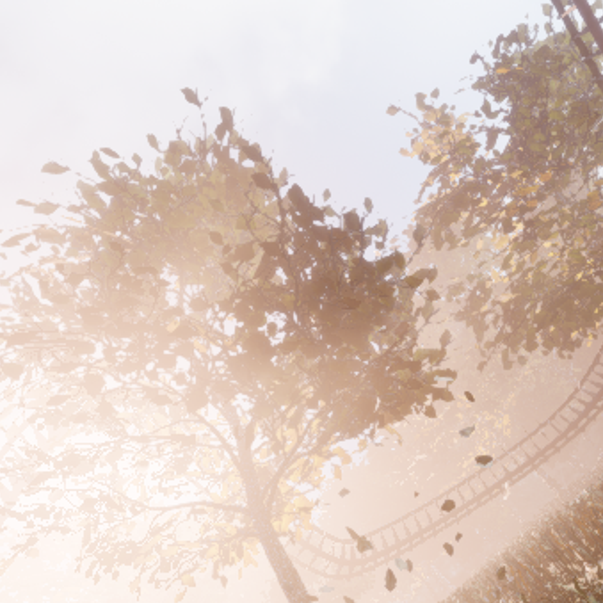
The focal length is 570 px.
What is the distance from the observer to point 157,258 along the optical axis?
1389 centimetres

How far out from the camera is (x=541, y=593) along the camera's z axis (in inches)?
584

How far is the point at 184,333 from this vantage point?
9555mm

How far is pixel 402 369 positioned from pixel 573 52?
68.3ft

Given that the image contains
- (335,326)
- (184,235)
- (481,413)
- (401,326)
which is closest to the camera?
(335,326)

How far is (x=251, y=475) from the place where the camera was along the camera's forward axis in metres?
12.7

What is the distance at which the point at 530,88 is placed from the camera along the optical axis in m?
26.3

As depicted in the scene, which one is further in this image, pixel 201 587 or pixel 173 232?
pixel 201 587

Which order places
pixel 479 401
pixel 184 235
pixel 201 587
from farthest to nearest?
pixel 479 401
pixel 201 587
pixel 184 235

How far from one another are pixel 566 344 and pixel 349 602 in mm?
18358

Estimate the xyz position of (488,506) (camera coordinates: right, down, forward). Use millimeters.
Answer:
(25745, 28338, 74059)

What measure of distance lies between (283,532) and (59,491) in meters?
7.02

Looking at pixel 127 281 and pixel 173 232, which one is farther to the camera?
pixel 173 232

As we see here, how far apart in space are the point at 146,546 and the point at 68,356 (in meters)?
5.09

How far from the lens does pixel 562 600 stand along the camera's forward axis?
40.3ft

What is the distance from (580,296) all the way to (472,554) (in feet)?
206

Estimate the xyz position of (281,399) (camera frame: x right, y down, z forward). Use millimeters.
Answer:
(-390, 2117, 11903)

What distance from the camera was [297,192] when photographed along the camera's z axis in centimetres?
1060

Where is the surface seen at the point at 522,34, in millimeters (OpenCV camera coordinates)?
(10211, -12073, 26912)

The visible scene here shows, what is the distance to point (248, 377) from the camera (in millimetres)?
10748

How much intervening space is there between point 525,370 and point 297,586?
48.2 metres

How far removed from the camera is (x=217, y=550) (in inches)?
586

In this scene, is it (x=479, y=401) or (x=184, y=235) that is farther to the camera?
(x=479, y=401)
